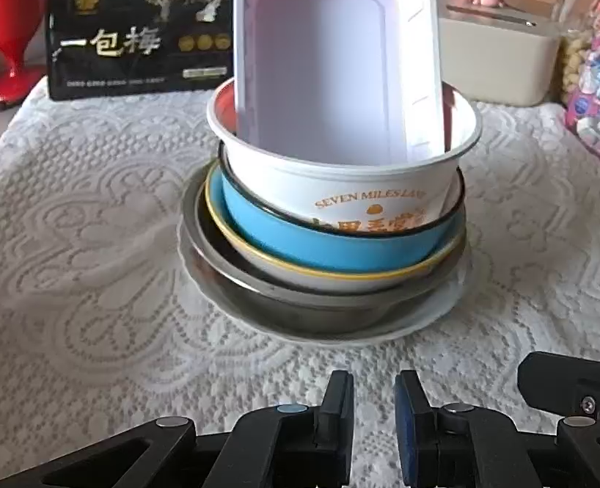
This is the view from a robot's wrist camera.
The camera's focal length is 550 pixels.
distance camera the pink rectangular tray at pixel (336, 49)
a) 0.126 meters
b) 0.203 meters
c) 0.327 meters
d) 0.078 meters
c
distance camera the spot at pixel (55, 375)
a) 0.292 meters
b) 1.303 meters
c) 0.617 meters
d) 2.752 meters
a
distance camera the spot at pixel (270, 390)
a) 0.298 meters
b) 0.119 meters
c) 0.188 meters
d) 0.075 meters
a
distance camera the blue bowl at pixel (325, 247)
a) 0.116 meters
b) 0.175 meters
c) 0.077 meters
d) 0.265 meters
d
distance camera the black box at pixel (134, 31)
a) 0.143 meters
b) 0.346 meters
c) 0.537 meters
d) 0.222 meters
c
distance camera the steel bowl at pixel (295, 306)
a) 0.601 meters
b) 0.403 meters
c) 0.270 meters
c
